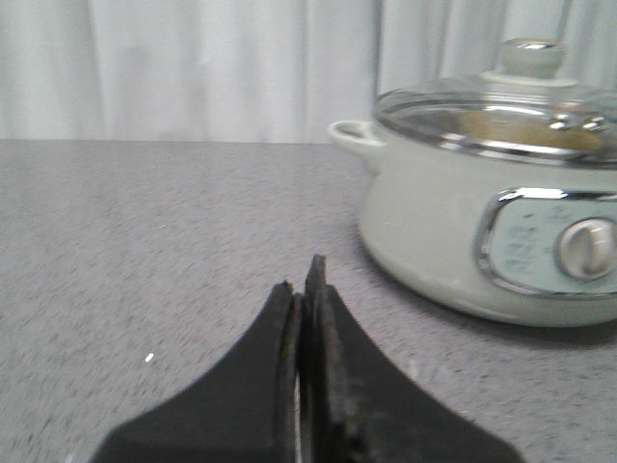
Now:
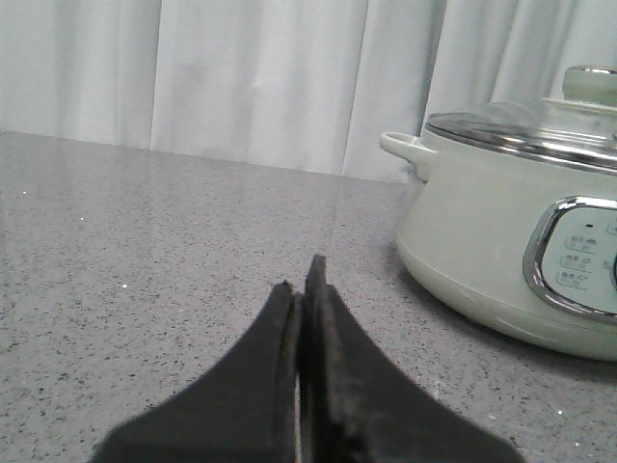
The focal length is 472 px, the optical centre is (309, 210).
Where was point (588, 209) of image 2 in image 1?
[525, 201]
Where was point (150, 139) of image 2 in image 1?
[105, 128]
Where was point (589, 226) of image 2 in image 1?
[528, 216]
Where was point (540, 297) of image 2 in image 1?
[492, 282]
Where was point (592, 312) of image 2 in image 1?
[540, 292]
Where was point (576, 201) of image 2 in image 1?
[515, 193]
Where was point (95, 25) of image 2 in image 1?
[24, 18]
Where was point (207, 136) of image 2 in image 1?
[163, 119]
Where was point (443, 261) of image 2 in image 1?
[402, 251]
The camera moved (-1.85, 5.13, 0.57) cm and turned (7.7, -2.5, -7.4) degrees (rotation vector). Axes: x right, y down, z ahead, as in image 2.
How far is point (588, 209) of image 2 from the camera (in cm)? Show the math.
Match in image 1: (525, 201)
Lens distortion: small
With the camera's turn undone = (525, 201) rotated by (-7.7, 2.5, 7.4) degrees = (548, 295)
Parallax in y = 295 − 209 = 86 px
Pixels from centre = 295 − 210 = 85 px
Depth = (focal length × move down − pixels from centre × move ahead) ÷ parallax = (472 × 5.13 − 85 × 0.57) ÷ 86 = (2421.36 − 48.45) ÷ 86 = 2372.91 ÷ 86 = 27.6 cm
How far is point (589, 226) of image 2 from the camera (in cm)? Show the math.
Match in image 1: (528, 216)
Lens distortion: small
With the camera's turn undone = (528, 216) rotated by (-7.7, 2.5, 7.4) degrees = (550, 311)
Parallax in y = 311 − 226 = 85 px
Pixels from centre = 311 − 210 = 101 px
Depth = (focal length × move down − pixels from centre × move ahead) ÷ parallax = (472 × 5.13 − 101 × 0.57) ÷ 85 = (2421.36 − 57.57) ÷ 85 = 2363.79 ÷ 85 = 27.8 cm
